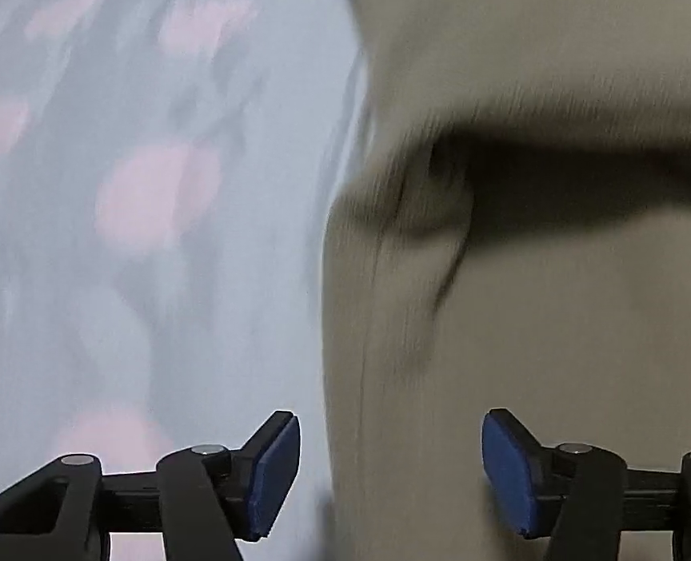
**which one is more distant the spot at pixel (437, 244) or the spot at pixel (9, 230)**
The spot at pixel (9, 230)

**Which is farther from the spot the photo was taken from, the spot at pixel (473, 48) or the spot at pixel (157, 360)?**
The spot at pixel (157, 360)

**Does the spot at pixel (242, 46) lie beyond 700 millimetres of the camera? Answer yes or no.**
No

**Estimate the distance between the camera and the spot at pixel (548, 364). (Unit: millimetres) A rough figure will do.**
203 millimetres

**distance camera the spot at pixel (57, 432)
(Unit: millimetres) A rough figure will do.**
226 millimetres

